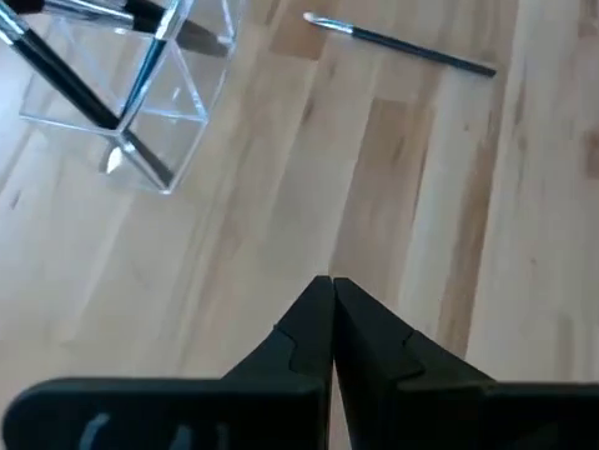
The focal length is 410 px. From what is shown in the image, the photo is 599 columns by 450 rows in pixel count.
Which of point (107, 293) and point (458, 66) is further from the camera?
point (458, 66)

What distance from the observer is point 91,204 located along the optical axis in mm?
262

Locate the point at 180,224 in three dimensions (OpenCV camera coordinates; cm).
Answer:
(-7.5, 0.0, 25.6)

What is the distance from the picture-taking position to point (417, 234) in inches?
9.82

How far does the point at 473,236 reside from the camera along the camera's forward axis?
0.813 ft

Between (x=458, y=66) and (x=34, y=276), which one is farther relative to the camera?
(x=458, y=66)

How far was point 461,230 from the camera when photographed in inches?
9.81

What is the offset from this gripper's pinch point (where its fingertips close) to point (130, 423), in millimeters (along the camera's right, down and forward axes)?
(-25, -3, -74)

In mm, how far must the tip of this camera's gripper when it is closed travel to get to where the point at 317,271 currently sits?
135

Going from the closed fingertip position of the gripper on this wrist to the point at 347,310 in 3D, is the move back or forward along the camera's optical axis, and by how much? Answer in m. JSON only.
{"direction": "back", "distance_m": 0.025}

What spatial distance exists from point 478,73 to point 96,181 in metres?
0.272

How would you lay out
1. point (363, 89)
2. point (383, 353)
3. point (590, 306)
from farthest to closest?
1. point (363, 89)
2. point (590, 306)
3. point (383, 353)

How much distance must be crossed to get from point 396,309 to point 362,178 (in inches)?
3.35

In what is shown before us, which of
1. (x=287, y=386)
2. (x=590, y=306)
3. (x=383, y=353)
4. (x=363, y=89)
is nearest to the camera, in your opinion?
(x=287, y=386)

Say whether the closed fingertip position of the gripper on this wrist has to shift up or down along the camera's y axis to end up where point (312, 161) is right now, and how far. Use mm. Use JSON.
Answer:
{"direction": "up", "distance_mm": 61}

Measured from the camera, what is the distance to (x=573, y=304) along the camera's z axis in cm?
23.3

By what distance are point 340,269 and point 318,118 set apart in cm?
10.5

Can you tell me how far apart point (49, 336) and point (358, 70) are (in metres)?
0.264

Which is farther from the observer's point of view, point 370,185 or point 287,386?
point 370,185

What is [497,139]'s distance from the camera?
26.8 cm

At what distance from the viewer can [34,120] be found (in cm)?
28.3

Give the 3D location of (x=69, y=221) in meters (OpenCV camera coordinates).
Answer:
(-0.148, -0.002, 0.259)

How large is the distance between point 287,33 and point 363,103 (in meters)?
0.081

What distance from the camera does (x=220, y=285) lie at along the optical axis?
0.243m

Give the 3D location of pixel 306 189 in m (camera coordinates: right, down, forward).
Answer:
(0.004, -0.023, 0.261)

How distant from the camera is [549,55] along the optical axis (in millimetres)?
287

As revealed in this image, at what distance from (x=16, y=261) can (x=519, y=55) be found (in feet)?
1.203
